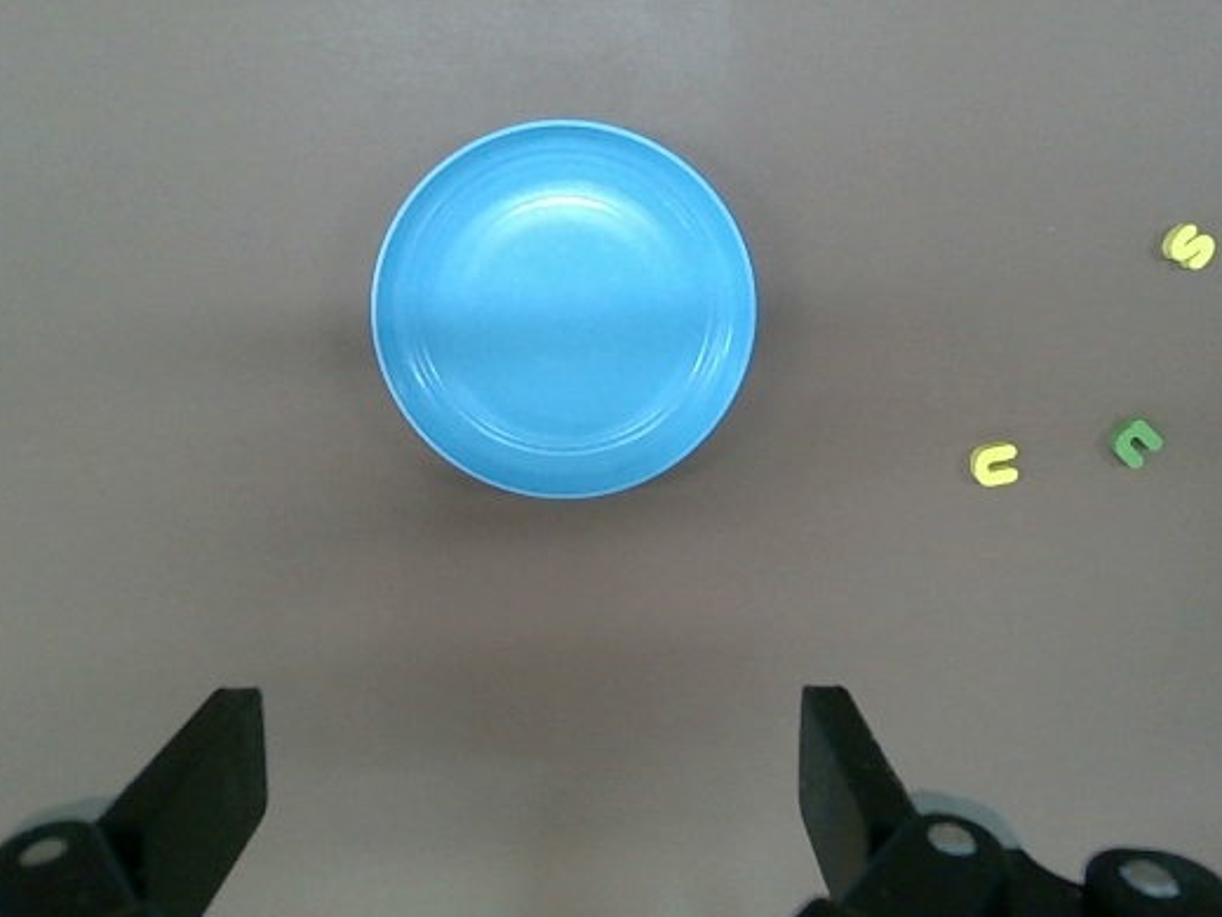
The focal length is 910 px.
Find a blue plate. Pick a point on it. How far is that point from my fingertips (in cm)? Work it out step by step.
Where the fingertips would meet: pixel (535, 707), depth ~ 16.4 cm
Blue plate: pixel (567, 299), depth ~ 48.1 cm
Ahead = object depth - fingertip depth = 48.1 - 16.4 = 31.7 cm
Right of the fingertips ~ -0.3 cm
Down from the fingertips ~ -9.5 cm
Distance = sqrt(ahead**2 + right**2 + down**2) = sqrt(31.7**2 + (-0.3)**2 + (-9.5)**2) = 33.1 cm
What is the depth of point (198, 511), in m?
0.502
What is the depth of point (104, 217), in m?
0.465
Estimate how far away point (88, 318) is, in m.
0.476
